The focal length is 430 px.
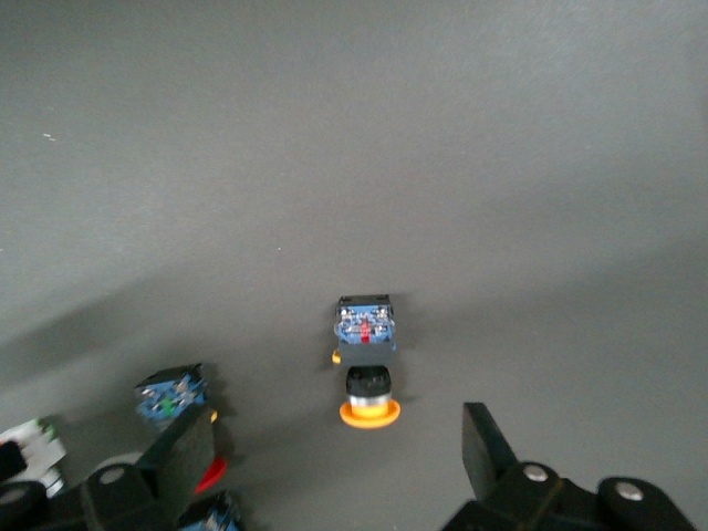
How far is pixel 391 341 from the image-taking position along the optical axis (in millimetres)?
259

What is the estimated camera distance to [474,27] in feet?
0.837

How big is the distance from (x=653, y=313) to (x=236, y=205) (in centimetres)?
28.3

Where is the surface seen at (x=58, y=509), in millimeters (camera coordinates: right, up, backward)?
(-71, -57, -100)

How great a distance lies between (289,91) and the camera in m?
0.264

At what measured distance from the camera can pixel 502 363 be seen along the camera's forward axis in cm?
28.9

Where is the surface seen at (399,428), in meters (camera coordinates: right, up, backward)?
(0.030, -0.113, -0.299)

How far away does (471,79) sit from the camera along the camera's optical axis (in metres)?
0.260

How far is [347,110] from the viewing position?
0.265 metres

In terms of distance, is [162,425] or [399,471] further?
[399,471]

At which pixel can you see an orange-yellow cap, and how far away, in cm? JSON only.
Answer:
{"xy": [366, 377], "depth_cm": 26.5}

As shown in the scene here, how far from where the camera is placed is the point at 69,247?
283 mm

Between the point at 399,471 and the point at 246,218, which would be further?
the point at 399,471

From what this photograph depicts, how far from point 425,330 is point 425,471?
0.345ft

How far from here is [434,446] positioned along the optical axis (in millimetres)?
300

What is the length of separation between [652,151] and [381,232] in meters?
0.176

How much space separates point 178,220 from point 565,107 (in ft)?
0.835

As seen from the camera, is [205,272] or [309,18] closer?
[309,18]
